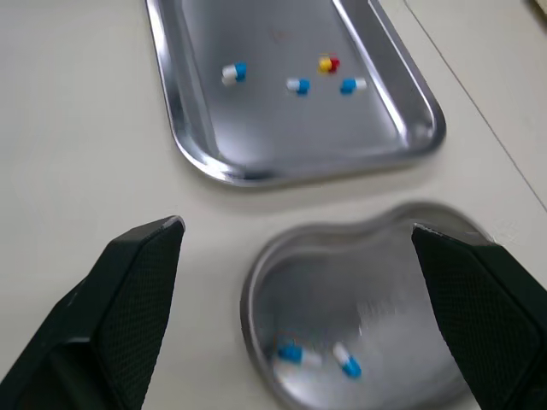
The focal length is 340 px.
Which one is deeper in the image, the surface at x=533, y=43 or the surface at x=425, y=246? The surface at x=533, y=43 is further away.
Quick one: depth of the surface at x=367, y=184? Its depth is about 0.244 m.
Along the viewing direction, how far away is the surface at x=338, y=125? 0.263 m, roughly.
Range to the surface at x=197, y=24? 0.277 m or so.
